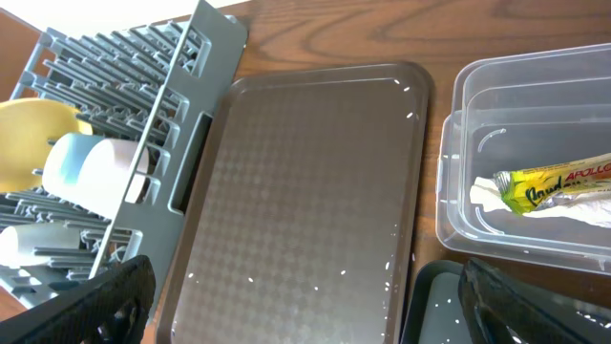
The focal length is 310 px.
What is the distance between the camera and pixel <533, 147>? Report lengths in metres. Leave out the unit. 0.279
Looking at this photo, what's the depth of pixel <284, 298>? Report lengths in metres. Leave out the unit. 0.346
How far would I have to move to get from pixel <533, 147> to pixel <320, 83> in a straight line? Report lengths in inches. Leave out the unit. 9.7
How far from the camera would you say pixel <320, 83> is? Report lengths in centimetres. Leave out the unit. 40.8
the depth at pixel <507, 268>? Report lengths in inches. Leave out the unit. 10.3
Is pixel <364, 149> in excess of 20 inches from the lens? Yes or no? no
